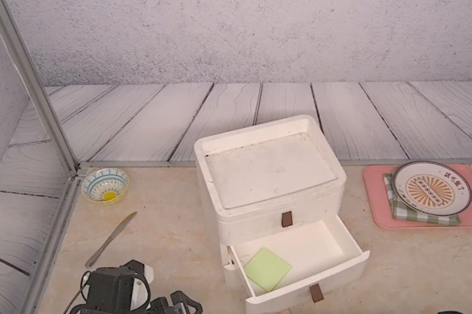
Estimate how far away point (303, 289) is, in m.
0.83
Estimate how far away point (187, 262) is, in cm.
103.6
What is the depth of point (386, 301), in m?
0.96
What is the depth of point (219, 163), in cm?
91.4
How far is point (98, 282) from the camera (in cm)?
60.5
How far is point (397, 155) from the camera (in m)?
1.27
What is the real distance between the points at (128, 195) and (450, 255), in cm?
82.8
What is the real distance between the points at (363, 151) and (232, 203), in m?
0.57
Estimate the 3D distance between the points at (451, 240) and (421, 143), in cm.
30.9
